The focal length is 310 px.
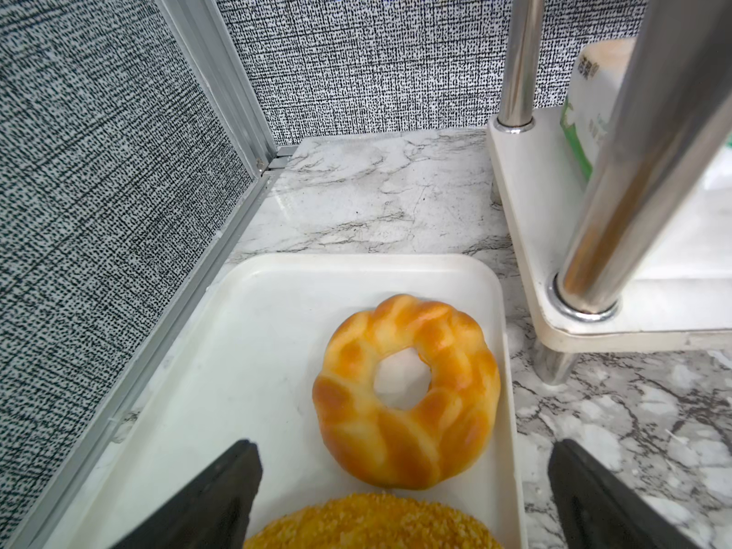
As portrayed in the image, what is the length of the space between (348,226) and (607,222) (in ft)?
0.731

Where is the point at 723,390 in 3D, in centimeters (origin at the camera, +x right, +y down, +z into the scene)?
(19.0, 5.8, 14.3)

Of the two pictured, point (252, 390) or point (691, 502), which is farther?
point (252, 390)

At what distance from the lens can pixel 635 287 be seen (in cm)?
12.4

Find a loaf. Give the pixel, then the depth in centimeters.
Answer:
(372, 520), 11.8 centimeters

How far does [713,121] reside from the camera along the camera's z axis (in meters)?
0.067

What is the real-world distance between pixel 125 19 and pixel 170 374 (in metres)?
0.313

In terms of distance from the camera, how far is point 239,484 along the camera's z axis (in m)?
0.089

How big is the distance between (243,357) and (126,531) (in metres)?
0.096

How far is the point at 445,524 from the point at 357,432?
51 millimetres

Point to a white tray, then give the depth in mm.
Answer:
(258, 332), 235 mm

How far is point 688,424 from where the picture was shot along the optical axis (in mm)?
138

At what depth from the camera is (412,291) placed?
0.749 feet

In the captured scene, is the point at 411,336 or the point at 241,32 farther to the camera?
the point at 241,32

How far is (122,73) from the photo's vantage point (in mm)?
311

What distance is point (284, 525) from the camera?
4.89 inches

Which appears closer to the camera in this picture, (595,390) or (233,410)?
(595,390)

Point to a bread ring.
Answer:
(454, 380)

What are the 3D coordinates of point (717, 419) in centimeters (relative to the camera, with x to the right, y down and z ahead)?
(17.8, 6.9, 13.6)

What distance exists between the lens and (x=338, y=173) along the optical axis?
35.9 centimetres
